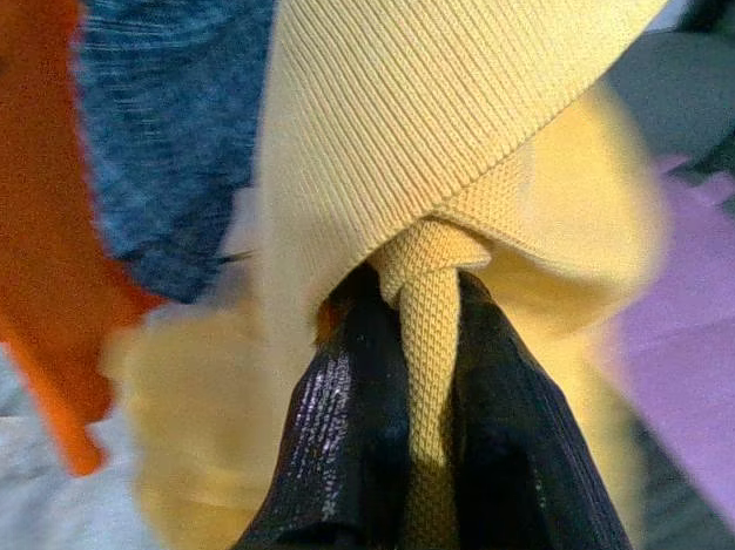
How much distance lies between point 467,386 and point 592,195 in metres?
0.08

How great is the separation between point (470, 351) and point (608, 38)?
0.05m

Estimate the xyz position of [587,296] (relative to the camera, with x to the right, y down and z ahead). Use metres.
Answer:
(0.052, 0.005, 0.111)

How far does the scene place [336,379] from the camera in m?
0.06

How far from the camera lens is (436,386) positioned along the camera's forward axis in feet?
0.21

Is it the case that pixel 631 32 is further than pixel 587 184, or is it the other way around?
pixel 587 184

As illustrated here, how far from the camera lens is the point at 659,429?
409 mm

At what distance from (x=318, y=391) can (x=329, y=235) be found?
0.078 feet

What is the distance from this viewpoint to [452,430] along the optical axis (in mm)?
64

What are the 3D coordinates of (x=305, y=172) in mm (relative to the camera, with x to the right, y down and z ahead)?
(-10, -16, 76)

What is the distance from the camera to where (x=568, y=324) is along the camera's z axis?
12.1 centimetres

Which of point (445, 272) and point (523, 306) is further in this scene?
point (523, 306)

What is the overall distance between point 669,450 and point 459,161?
1.462 feet

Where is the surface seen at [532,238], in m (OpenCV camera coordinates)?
(0.029, -0.006, 0.082)

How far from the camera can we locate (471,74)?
6.4 cm

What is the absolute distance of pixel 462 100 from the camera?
64 mm

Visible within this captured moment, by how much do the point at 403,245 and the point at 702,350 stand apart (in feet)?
1.74

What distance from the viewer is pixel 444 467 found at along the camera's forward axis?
63mm

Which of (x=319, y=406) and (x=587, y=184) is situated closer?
(x=319, y=406)

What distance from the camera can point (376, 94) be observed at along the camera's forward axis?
0.07 metres

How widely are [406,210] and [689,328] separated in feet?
1.79
